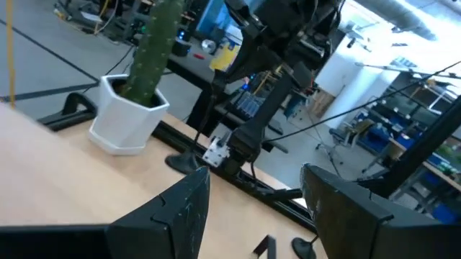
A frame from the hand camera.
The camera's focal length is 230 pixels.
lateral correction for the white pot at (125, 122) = left
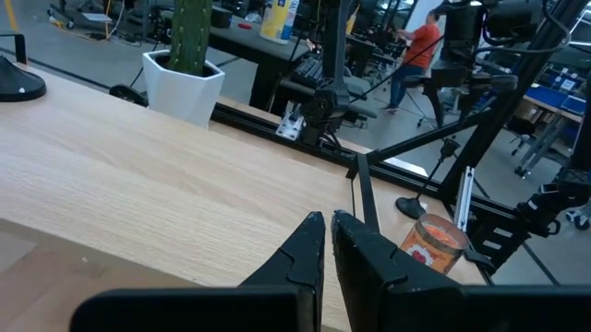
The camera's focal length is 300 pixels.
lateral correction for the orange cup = right
